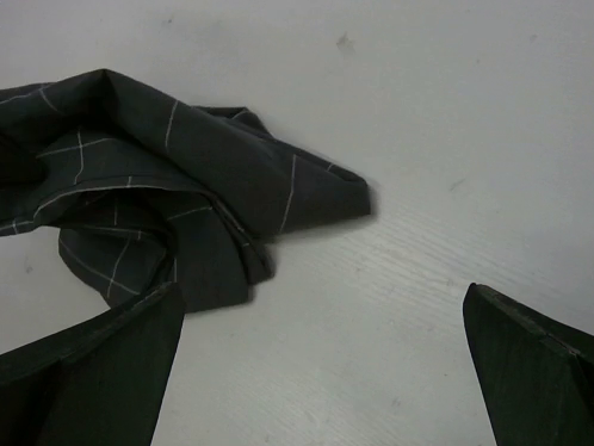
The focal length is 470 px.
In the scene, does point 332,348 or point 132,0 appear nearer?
point 332,348

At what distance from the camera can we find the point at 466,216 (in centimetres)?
30.2

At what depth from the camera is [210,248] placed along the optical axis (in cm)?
35.1

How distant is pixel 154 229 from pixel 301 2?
22.8cm

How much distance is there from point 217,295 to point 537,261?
0.221 metres

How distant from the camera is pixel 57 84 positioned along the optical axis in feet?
1.020

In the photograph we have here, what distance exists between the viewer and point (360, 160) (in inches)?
13.50

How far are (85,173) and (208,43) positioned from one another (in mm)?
190

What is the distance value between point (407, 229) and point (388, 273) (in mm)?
33

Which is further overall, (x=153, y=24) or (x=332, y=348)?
(x=153, y=24)

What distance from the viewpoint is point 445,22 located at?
345 millimetres

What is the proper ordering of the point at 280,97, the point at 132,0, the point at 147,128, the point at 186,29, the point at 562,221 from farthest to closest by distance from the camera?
the point at 132,0, the point at 186,29, the point at 280,97, the point at 147,128, the point at 562,221

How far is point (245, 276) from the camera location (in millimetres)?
346

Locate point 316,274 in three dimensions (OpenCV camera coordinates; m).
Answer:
(0.014, 0.037, 0.334)

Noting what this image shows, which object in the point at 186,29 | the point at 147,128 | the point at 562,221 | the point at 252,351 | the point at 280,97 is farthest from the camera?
the point at 186,29

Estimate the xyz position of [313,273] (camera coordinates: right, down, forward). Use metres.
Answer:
(0.012, 0.036, 0.335)

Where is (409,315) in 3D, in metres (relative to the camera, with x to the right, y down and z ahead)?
(0.073, 0.060, 0.301)

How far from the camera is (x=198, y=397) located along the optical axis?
0.346m

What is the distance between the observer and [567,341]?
90 millimetres

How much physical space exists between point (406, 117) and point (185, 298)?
8.38 inches

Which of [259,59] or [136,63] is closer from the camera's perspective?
[259,59]

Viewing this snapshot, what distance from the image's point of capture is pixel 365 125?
13.74 inches

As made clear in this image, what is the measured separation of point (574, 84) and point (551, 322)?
0.841 ft
